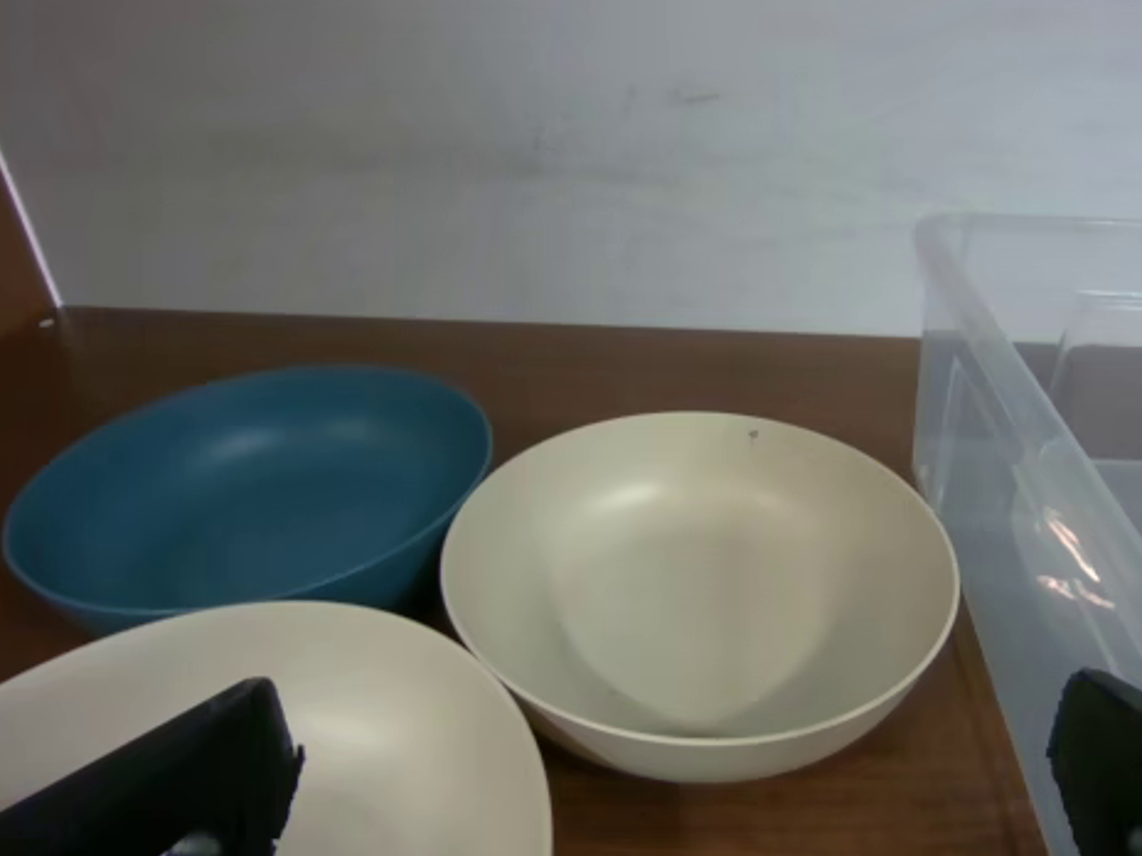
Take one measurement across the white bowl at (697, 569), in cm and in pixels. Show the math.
Real size ≈ 18.4 cm
Edges: (446, 597), (958, 597)
Apparent size = 958 − 446 = 512 px
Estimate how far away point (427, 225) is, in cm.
60.0
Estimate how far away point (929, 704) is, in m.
0.309
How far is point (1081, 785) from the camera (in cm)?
9.0
